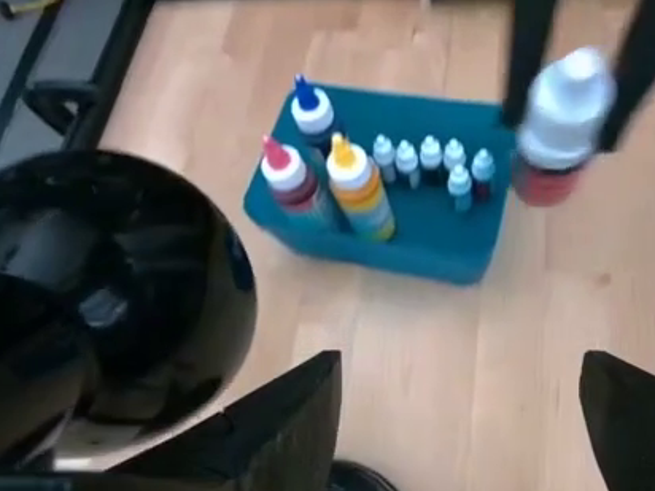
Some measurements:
1. If you kept only the pixel columns with index above width / 2, would the white ribbed cap seen at (571, 94) still be visible?
yes
2. To fix the centring error on the white ribbed cap seen at (571, 94), should the camera be rotated left or right?
right
